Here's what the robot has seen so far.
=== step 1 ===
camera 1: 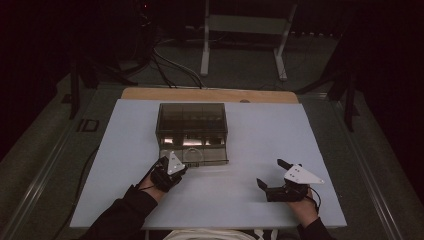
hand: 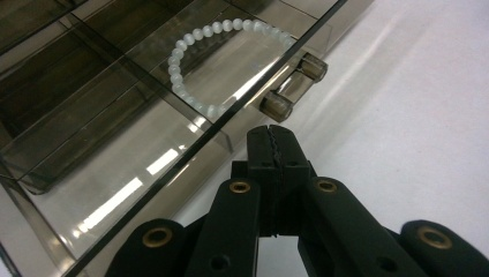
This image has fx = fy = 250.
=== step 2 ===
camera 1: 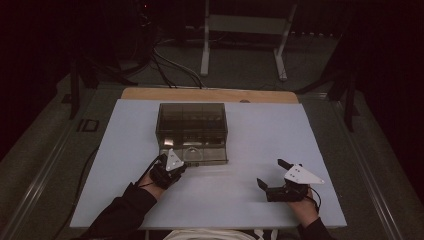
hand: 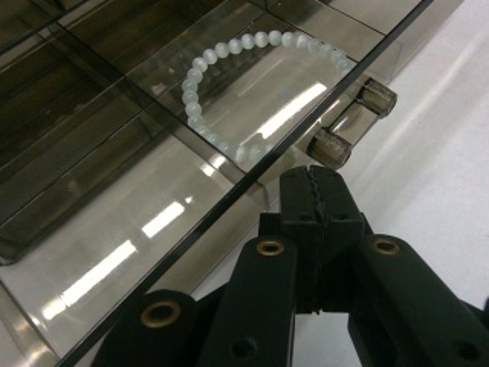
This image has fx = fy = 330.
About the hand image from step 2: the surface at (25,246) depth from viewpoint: 15.4 centimeters
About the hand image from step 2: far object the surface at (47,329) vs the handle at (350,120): The surface at (47,329)
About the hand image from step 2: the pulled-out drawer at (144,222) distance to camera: 15.2 centimeters
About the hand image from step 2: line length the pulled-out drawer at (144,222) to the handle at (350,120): 10.0 centimeters
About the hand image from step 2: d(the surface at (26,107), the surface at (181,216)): 11.9 centimeters
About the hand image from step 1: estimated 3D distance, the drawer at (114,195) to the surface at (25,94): 11.4 centimeters
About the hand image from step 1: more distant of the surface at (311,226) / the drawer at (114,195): The drawer at (114,195)
